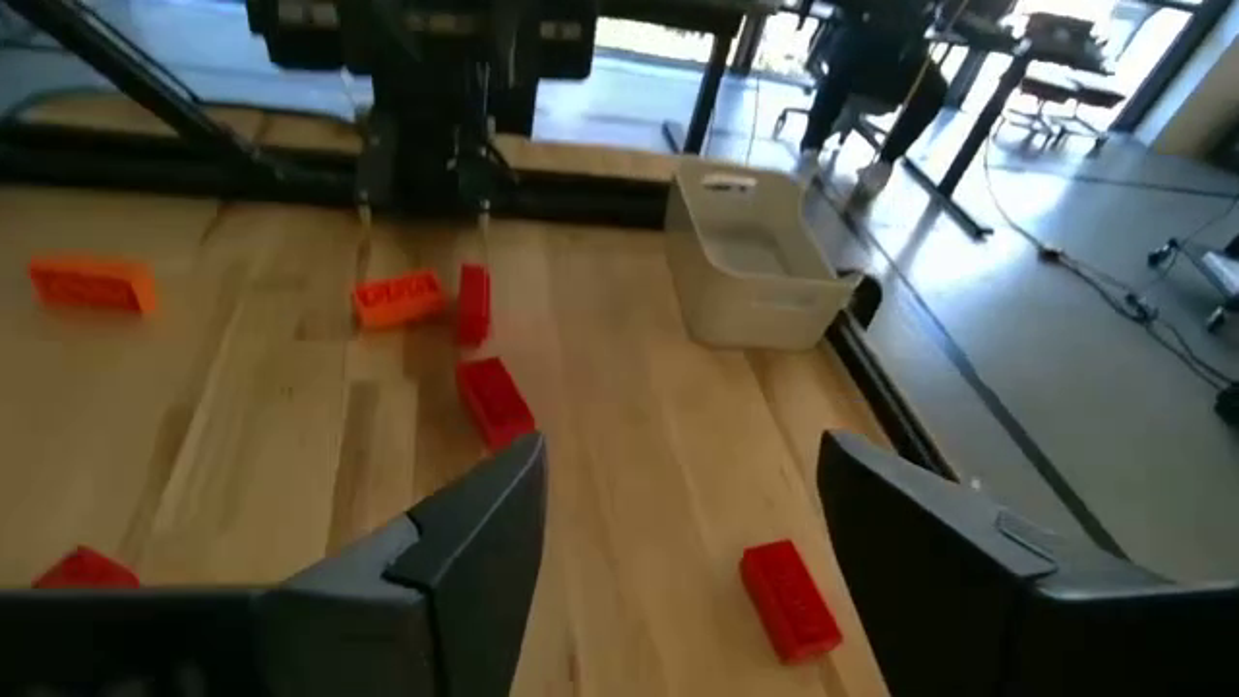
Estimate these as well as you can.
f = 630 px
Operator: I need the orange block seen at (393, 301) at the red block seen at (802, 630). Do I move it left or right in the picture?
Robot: right
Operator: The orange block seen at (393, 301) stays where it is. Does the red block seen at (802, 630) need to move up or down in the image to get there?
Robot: up
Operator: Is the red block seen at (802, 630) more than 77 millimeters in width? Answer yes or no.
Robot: no
